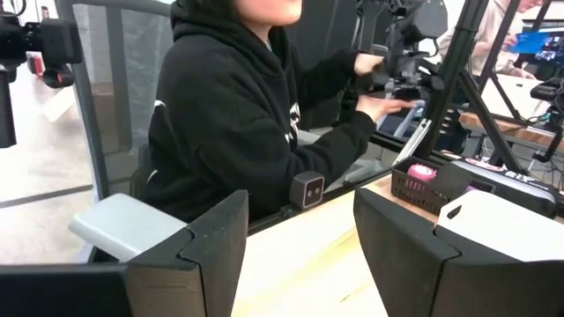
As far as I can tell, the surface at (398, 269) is 7.6cm from the camera.
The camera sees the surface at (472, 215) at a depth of 39.2cm.
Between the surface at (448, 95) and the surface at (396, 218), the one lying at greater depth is the surface at (448, 95).
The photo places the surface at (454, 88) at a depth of 67.0cm.
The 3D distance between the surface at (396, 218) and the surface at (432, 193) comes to 46.3cm.
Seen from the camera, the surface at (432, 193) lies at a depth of 48.3cm.
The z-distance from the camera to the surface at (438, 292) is 6.0cm.
